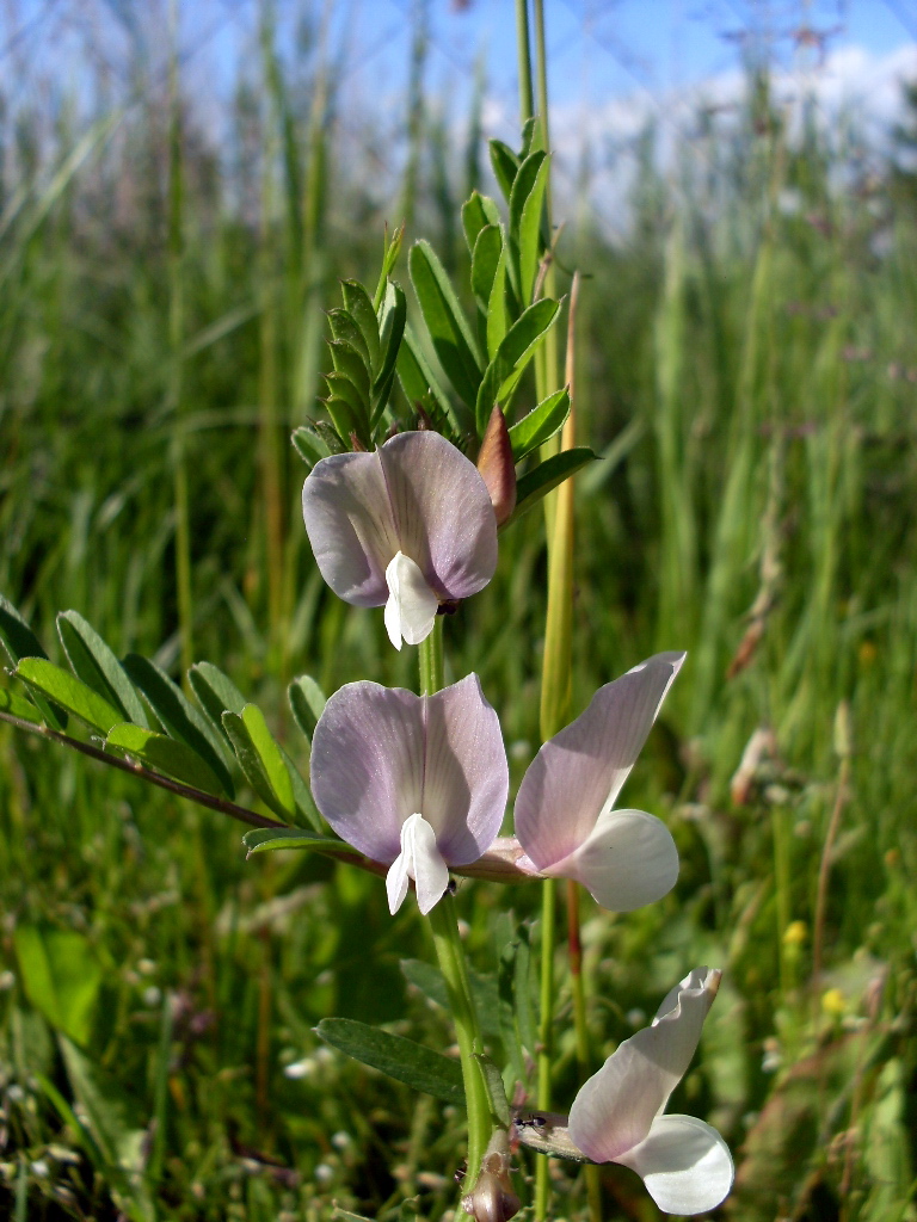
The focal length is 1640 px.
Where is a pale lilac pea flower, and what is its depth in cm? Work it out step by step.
Position in the image: (591, 796)
Edges: (594, 896), (634, 666)
Span in pixels = √((634 − 594)² + (896 − 666)²) = 233 px
True span ≈ 2.4 cm
Distance from the camera = focal length × true span ÷ span in pixels = 1640 × 2.4 ÷ 233 = 16.9 cm
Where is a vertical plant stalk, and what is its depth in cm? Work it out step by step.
Position in the image: (459, 968)
Edges: (439, 616), (473, 1183)
Span in pixels = √((473 − 439)² + (1183 − 616)²) = 568 px
True span ≈ 6.1 cm
Distance from the camera = focal length × true span ÷ span in pixels = 1640 × 6.1 ÷ 568 = 17.6 cm
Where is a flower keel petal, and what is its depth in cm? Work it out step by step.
Position in the image: (623, 861)
Edges: (547, 872), (676, 850)
Span in pixels = √((676 − 547)² + (872 − 850)²) = 131 px
True span ≈ 1.3 cm
Distance from the camera = focal length × true span ÷ span in pixels = 1640 × 1.3 ÷ 131 = 16.3 cm
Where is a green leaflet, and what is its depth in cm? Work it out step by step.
Position in the image: (445, 321)
Edges: (417, 242), (474, 401)
Span in pixels = √((474 − 417)² + (401 − 242)²) = 169 px
True span ≈ 2.0 cm
Distance from the camera = focal length × true span ÷ span in pixels = 1640 × 2.0 ÷ 169 = 19.4 cm
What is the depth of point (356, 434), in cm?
17.6
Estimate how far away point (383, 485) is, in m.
0.168
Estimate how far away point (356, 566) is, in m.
0.172
